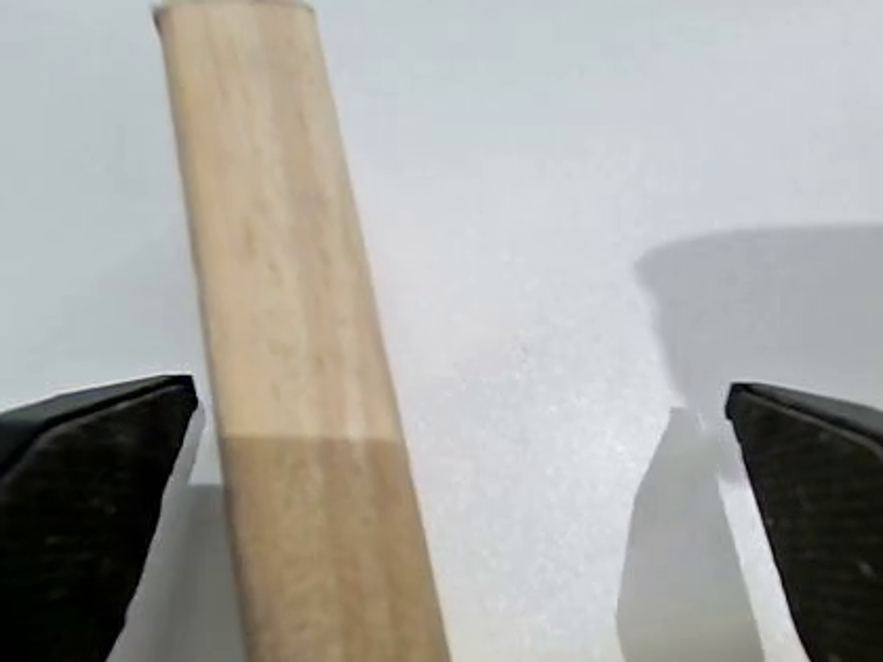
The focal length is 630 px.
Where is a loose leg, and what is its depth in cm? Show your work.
Location: (287, 429)
Edges: (221, 448), (399, 423)
Size in the image = √((399 - 221)² + (448 - 423)²) = 180 px
True size ≈ 2.1 cm
Depth = focal length · true size / size in the image = 630 · 2.1 / 180 = 7.3 cm
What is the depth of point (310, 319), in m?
0.079
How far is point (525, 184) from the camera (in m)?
0.115
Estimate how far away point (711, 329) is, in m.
0.110
